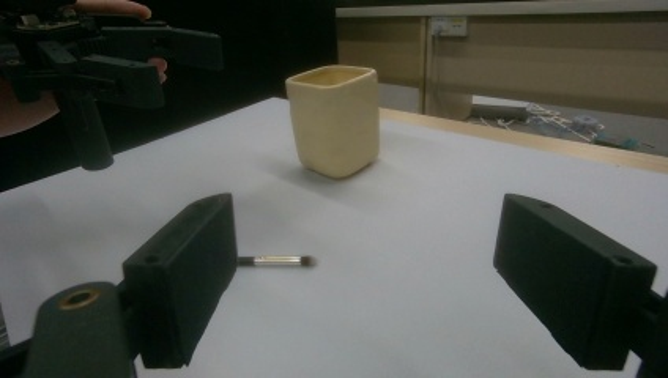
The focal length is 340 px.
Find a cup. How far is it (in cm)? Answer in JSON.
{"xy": [334, 118], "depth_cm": 35.6}
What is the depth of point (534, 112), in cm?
191.1
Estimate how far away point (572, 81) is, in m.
1.384
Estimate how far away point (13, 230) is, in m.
0.386
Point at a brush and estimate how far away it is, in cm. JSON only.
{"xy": [276, 260], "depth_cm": 29.4}
